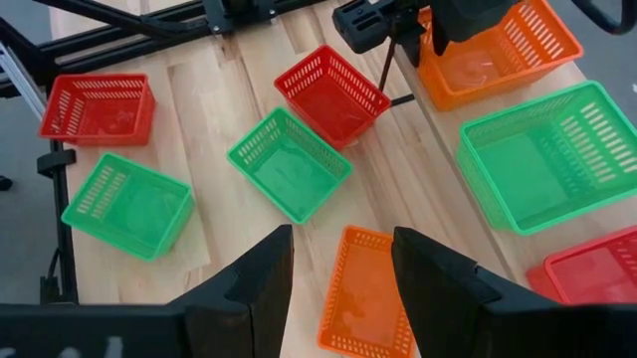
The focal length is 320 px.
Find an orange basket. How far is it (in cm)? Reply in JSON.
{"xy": [363, 331], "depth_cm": 43.2}
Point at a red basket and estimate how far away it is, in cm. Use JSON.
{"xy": [101, 107], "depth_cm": 55.7}
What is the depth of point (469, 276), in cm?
6.9
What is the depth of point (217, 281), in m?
0.066
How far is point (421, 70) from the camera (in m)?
0.382
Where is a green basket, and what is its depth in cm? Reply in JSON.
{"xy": [289, 162], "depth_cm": 51.9}
